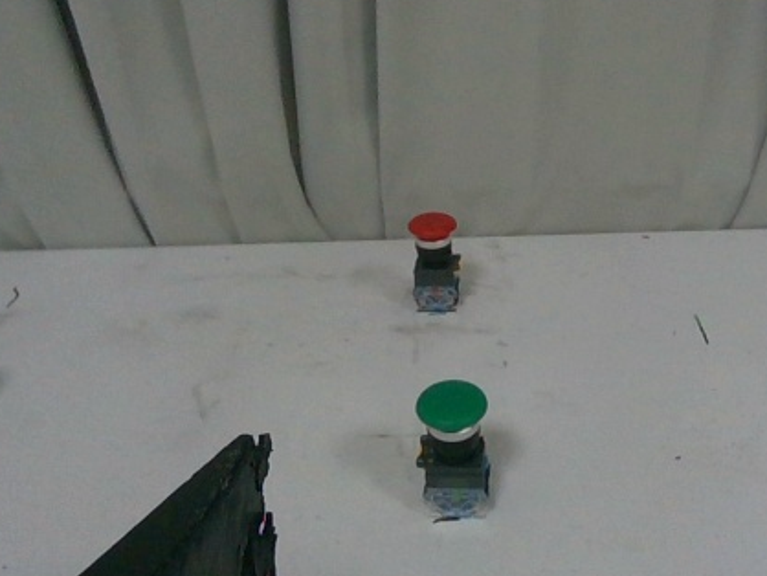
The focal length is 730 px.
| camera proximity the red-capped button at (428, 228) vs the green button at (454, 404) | green button |
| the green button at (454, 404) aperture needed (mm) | 37 |
